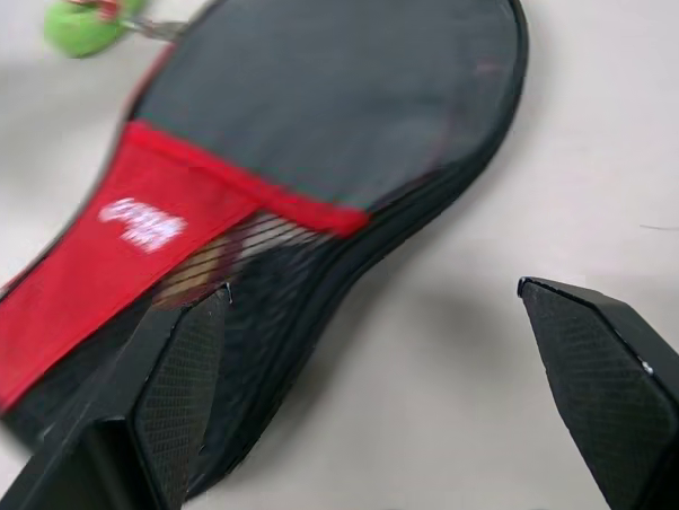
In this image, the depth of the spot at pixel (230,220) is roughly 17.8 centimeters.
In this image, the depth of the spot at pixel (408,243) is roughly 18.4 centimeters.
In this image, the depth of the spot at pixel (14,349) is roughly 17.1 centimeters.
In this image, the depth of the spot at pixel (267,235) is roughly 17.4 centimeters.
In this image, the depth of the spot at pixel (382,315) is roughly 17.3 centimeters.
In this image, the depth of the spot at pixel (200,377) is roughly 8.2 centimeters.
